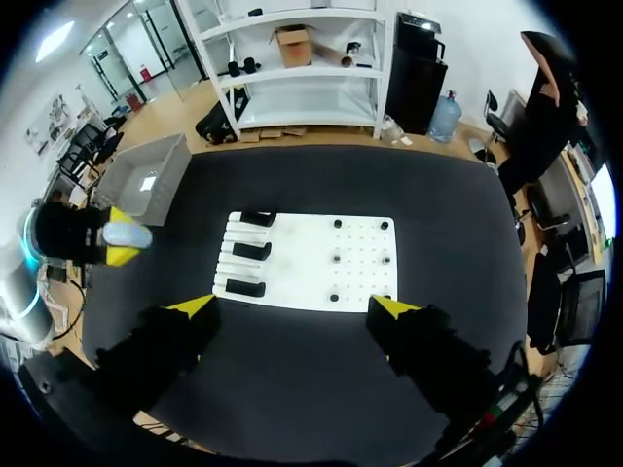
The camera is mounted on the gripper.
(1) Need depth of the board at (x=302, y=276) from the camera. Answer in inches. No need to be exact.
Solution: About 12 in
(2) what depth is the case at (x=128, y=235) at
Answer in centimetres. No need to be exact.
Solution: About 14 cm
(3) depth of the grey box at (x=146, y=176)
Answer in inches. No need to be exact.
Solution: About 19 in
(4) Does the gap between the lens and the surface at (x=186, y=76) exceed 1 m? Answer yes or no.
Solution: Yes
